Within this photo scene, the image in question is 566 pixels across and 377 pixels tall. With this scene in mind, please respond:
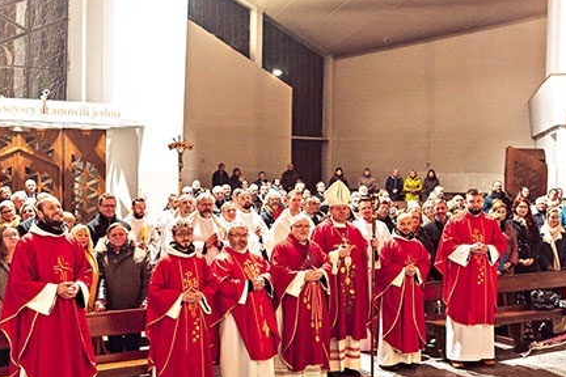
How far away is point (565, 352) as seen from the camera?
8845 millimetres

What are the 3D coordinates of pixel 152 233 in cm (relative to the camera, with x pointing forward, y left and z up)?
(1025, 160, -56)

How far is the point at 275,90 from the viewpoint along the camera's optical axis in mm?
23816

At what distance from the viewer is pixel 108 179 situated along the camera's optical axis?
623 inches

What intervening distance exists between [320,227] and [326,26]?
652 inches

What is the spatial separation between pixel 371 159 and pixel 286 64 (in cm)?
393

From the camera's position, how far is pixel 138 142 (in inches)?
618

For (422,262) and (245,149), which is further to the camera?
(245,149)

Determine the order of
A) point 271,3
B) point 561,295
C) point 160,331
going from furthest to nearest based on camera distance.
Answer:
point 271,3 → point 561,295 → point 160,331

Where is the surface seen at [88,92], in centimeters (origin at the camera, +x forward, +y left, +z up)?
(1588, 367, 181)

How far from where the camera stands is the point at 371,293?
7.94m

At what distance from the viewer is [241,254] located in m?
7.06

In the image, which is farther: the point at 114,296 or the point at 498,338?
the point at 498,338

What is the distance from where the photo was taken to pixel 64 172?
1560cm

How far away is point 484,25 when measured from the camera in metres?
23.4

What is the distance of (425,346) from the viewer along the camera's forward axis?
8296 mm

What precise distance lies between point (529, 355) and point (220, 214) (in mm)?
4397

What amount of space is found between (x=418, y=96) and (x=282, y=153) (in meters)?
4.51

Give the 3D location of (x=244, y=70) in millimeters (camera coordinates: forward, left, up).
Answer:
(22377, 1030, 3174)

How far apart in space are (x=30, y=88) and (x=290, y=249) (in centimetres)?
1010

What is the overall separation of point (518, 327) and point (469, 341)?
1.05 metres

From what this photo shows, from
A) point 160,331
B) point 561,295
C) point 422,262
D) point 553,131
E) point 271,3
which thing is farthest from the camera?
point 271,3

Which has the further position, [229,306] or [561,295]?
[561,295]
